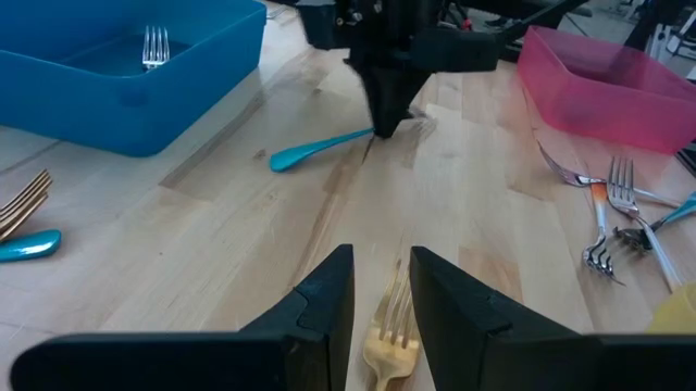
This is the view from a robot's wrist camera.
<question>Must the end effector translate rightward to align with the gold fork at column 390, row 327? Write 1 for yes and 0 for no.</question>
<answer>1</answer>
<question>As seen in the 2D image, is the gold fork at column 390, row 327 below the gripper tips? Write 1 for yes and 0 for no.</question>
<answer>1</answer>
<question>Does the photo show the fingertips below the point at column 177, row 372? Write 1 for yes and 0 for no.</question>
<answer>0</answer>
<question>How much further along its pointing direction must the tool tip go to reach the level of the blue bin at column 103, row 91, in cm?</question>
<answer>approximately 13.9 cm</answer>
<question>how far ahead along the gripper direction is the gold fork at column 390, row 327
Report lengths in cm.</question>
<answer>approximately 6.4 cm</answer>
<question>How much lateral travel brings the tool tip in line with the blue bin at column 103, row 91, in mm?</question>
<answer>171 mm to the left</answer>
